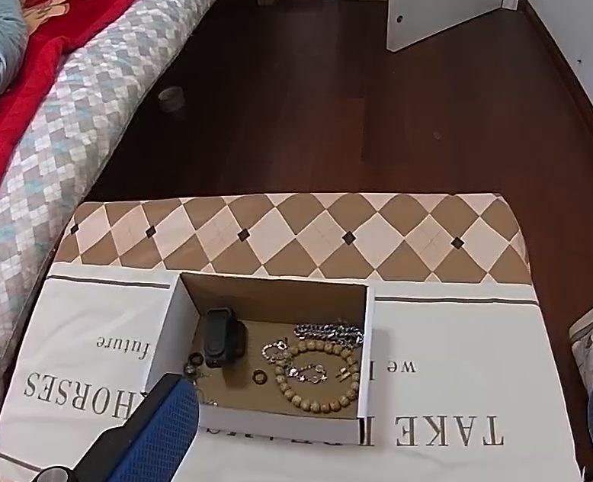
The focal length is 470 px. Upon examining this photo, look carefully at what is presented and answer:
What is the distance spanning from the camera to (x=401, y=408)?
15.44 inches

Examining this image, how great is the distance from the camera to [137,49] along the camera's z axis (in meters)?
0.905

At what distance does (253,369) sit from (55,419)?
222mm

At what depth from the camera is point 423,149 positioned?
1287 millimetres

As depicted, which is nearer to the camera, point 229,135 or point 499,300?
point 499,300

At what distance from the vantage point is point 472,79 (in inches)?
59.62

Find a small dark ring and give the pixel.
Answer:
(259, 376)

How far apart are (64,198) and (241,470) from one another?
493mm

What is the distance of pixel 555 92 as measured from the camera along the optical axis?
1.444 m

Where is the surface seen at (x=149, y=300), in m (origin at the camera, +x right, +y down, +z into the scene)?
(-0.164, 0.063, 0.498)

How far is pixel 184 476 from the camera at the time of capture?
0.373 metres

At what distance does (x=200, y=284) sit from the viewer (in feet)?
1.419

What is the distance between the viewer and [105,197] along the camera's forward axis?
1.296m

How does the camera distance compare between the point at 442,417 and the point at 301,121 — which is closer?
the point at 442,417

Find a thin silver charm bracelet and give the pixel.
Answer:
(312, 372)

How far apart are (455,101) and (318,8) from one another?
931 mm

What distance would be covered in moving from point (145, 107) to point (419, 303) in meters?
1.405

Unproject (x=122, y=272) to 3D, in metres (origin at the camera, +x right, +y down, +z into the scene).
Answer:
(-0.206, 0.036, 0.526)

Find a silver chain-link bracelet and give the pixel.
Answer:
(329, 332)

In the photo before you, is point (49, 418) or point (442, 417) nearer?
point (442, 417)
